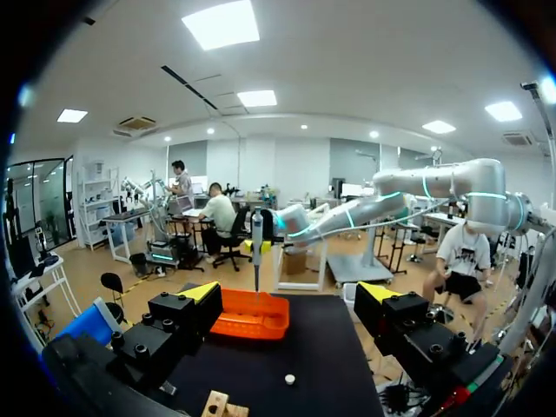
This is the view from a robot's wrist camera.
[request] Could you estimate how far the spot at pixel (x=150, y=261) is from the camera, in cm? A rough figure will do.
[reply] approximately 220 centimeters
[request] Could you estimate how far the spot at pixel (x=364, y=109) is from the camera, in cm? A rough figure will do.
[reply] approximately 281 centimeters
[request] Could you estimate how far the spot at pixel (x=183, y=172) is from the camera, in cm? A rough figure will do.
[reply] approximately 254 centimeters
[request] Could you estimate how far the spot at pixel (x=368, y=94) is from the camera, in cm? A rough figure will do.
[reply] approximately 219 centimeters
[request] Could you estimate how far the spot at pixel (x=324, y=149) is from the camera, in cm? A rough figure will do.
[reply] approximately 509 centimeters
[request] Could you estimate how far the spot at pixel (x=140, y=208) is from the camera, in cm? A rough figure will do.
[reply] approximately 263 centimeters
